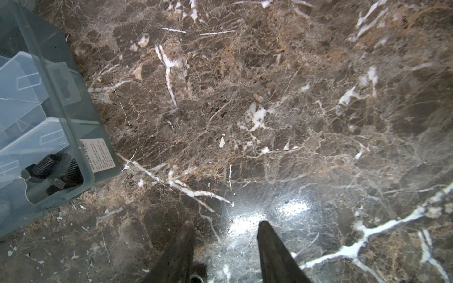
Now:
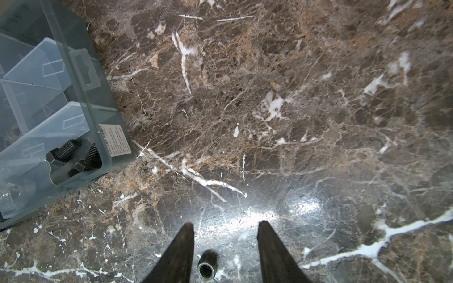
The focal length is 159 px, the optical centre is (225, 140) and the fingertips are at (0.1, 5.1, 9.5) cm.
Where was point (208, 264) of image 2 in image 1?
[198, 276]
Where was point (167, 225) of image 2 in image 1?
[155, 238]
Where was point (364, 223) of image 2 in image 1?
[344, 225]
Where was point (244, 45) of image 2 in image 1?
[227, 58]
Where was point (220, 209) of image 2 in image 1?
[208, 219]
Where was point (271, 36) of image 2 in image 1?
[253, 50]
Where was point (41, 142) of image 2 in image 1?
[15, 159]
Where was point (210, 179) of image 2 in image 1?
[197, 190]
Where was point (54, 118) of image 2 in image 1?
[30, 134]
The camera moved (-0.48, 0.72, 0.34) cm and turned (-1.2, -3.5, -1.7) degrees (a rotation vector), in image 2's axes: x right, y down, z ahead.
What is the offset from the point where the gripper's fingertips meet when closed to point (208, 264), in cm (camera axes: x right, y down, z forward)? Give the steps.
Same point in image 1: (198, 276)
Lens distortion: small
With the camera's turn undone = (198, 276) rotated by (1.2, 3.5, 1.7) degrees = (204, 268)
Disparity in x = 204 − 208 = -4 px, too small to triangulate
Depth by eye ≈ 18.0 cm
Right of the camera ≈ -1.9 cm
Down from the camera ≈ 13.1 cm
Offset = (right, down, depth) − fingertips = (-1.9, 13.1, 18.0) − (0.1, 5.1, 9.5) = (-2.0, 8.0, 8.5) cm
Would the fingertips close on that exact spot? no
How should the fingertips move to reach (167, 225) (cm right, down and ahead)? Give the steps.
Same point in image 1: (155, 238)
Lens distortion: small
With the camera's turn undone = (155, 238) rotated by (1.2, 3.5, 1.7) degrees = (164, 229)
Disparity in y = 229 − 225 = 4 px, too small to triangulate
Depth by eye ≈ 20.2 cm
Right of the camera ≈ -7.4 cm
Down from the camera ≈ 10.1 cm
Offset = (right, down, depth) − fingertips = (-7.4, 10.1, 20.2) − (0.1, 5.1, 9.5) = (-7.5, 5.0, 10.7) cm
Would the fingertips close on that exact spot? no
